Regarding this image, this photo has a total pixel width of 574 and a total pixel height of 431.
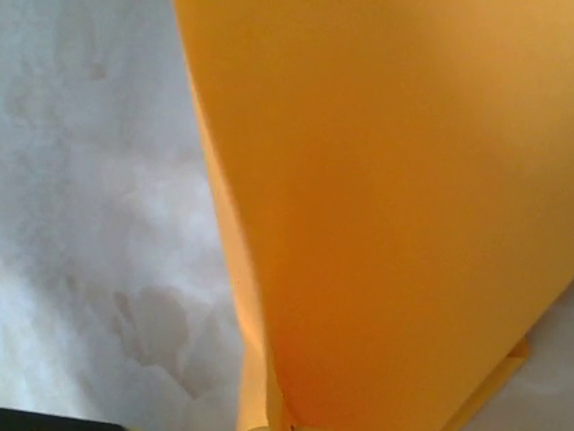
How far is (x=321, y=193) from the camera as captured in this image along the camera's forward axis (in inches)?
3.75

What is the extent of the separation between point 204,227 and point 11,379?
182mm

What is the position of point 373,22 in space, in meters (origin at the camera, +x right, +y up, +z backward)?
(0.014, 0.031, -0.088)

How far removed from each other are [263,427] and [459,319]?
37mm

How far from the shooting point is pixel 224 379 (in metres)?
0.132

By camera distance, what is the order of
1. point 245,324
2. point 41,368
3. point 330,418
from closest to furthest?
point 330,418 → point 245,324 → point 41,368

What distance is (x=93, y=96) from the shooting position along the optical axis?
6.52 inches

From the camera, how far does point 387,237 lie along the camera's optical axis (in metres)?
0.089

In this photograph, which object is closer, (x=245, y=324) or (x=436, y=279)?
(x=436, y=279)

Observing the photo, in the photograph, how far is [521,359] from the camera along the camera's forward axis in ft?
0.262

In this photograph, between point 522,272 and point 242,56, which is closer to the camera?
point 522,272

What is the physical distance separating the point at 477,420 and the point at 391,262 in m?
0.030

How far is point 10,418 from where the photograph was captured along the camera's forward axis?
0.441 ft

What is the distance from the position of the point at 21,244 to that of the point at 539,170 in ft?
0.685

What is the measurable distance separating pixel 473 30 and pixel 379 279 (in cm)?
4.0

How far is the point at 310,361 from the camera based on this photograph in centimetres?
9.9

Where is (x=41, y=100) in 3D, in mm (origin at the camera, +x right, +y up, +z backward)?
(-87, 40, -192)

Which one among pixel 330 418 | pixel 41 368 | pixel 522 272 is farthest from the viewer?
pixel 41 368

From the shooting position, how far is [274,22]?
99 mm

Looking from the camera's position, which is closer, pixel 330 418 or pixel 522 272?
pixel 522 272

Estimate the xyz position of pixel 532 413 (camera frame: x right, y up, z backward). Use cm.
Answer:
(3.7, -3.0, -7.9)

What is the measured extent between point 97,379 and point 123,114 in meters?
0.094

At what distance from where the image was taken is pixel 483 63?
0.254ft
